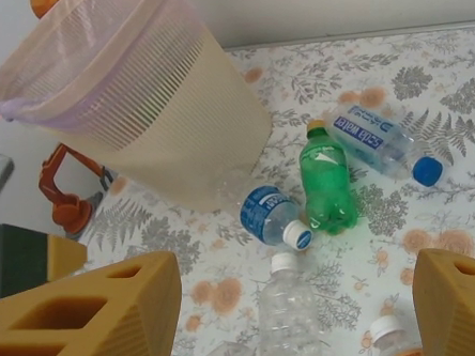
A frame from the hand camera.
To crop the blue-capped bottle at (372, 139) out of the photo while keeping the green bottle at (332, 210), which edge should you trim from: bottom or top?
top
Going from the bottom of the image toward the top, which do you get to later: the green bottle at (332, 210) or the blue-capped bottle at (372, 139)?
the blue-capped bottle
